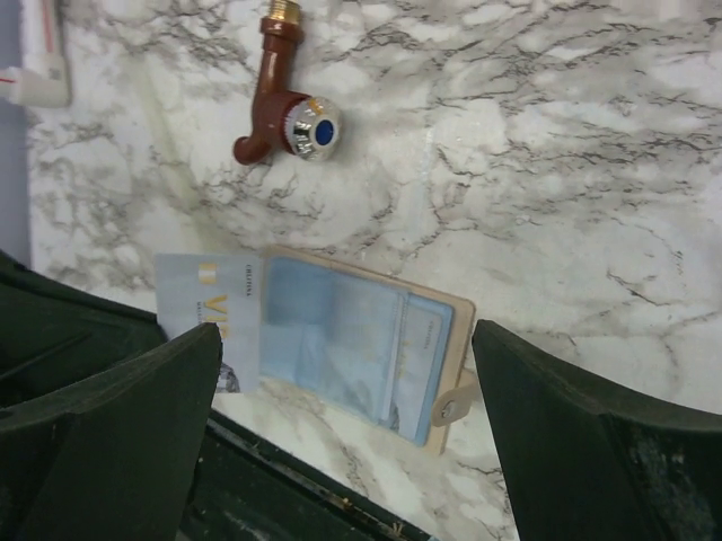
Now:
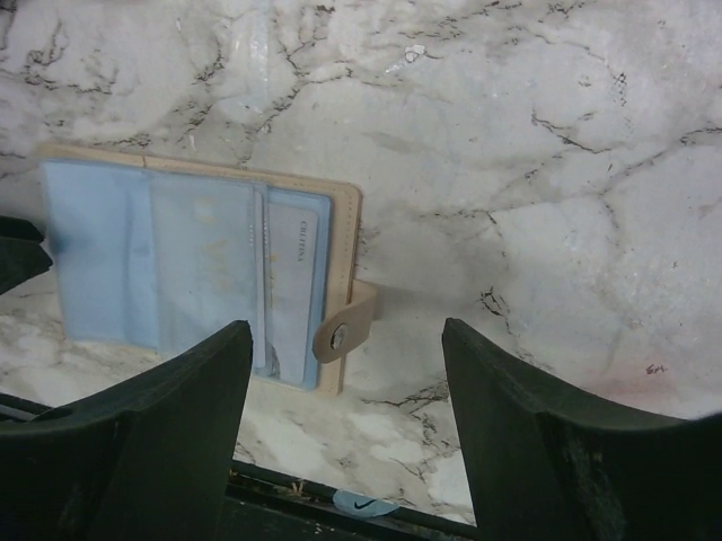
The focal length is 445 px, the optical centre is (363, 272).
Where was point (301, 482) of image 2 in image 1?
[401, 524]
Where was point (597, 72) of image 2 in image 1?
[659, 248]
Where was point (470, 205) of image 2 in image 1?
[556, 329]
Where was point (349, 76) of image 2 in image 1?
[475, 228]
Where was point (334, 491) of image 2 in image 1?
[427, 538]
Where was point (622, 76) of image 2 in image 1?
[679, 253]
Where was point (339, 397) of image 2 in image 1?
[440, 457]
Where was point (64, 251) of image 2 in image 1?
[267, 315]
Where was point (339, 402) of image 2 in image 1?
[440, 461]
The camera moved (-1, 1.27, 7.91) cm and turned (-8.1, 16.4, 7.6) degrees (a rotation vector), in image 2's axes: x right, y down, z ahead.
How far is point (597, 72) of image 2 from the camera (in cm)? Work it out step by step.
In image 1: (659, 248)
Lens distortion: small
With the camera's turn undone = (659, 248) rotated by (8.1, -16.4, -7.6) degrees = (497, 164)
Shift in x = 497 - 597 = -100 px
Pixels from centre = 497 - 363 = 134 px
Depth = (focal length × move right - pixels from centre × move ahead) / shift = (445 × (-1) - 134 × 7.91) / (-100) = (-445 - 1059.94) / (-100) = -1504.94 / (-100) = 15.0 cm
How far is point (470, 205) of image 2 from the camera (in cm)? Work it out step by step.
In image 1: (556, 329)
Lens distortion: small
With the camera's turn undone = (556, 329) rotated by (8.1, -16.4, -7.6) degrees = (419, 248)
Shift in x = 419 - 470 = -51 px
Pixels from centre = 419 - 363 = 56 px
Depth = (focal length × move right - pixels from centre × move ahead) / shift = (445 × (-1) - 56 × 7.91) / (-51) = (-445 - 442.96) / (-51) = -887.96 / (-51) = 17.4 cm
